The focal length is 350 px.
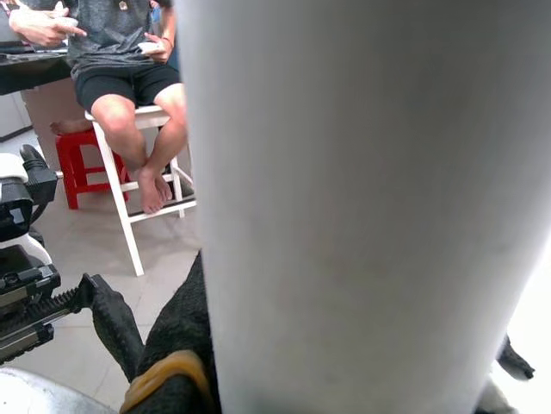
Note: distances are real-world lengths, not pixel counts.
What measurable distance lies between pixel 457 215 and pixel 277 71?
0.094ft

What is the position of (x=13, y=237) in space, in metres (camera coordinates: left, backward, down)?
(0.136, -0.179, 0.018)

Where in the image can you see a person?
[130,78]

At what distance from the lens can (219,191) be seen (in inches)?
2.02

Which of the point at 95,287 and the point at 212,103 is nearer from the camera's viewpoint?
the point at 212,103

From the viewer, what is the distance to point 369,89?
0.039 m

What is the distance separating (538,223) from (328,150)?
0.105ft

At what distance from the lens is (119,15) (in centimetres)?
113.6

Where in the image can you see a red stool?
[73,155]

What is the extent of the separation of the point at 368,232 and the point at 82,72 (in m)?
1.261

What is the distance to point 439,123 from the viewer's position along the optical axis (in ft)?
0.130

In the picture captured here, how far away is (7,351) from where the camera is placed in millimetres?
179

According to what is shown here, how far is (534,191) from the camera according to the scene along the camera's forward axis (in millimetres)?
45

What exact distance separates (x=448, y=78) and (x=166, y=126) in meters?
1.206

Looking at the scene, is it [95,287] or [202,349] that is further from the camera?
[95,287]

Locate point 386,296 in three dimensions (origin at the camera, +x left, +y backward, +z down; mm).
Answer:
(-15, -49, 13)

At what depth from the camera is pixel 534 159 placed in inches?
1.70

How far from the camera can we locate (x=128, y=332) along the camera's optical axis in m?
0.175

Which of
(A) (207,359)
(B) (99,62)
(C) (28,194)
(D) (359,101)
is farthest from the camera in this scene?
(B) (99,62)
